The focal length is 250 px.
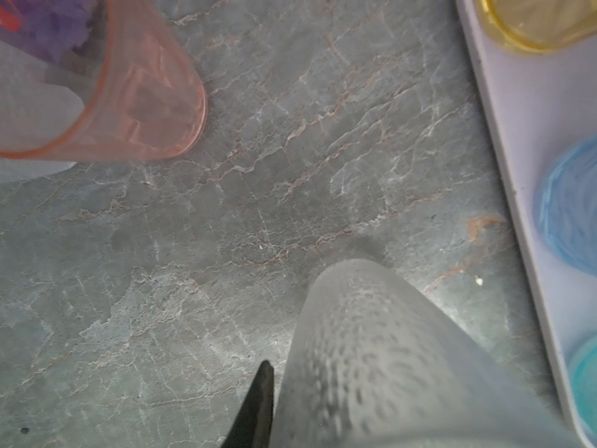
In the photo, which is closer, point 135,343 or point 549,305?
point 549,305

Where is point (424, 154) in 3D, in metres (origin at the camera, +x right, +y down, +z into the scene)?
(0.066, -0.035, 0.136)

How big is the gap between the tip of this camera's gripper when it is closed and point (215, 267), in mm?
83

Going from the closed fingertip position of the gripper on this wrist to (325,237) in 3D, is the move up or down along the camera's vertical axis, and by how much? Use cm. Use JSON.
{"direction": "up", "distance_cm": 4.5}

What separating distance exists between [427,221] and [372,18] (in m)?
0.103

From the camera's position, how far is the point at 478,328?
144mm

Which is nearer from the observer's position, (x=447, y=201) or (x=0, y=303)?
(x=447, y=201)

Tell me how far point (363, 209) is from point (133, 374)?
0.187 metres

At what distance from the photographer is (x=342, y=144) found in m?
0.140

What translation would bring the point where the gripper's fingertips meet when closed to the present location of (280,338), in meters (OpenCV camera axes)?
(-0.008, 0.015, 0.063)

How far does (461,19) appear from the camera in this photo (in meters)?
0.122

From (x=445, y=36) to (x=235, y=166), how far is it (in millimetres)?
125

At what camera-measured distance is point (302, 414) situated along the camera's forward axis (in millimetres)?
61

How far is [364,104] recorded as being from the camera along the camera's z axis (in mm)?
136

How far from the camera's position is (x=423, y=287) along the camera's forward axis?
0.473 feet

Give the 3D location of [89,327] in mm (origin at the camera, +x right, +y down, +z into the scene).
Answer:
(-145, 67, 168)

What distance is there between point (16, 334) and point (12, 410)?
0.199 ft

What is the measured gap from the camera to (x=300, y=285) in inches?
5.93

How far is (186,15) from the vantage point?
0.457 feet

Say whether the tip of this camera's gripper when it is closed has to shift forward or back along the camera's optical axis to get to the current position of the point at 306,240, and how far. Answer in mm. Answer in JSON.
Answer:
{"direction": "forward", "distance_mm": 54}

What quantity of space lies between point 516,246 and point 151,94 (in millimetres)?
184

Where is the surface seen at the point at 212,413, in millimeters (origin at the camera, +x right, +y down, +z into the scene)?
(-59, 120, 167)

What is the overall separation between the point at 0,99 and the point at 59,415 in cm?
20.9

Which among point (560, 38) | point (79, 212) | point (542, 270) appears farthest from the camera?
point (79, 212)

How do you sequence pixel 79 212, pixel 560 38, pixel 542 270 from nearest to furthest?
pixel 560 38, pixel 542 270, pixel 79 212

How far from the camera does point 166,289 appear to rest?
0.159 metres
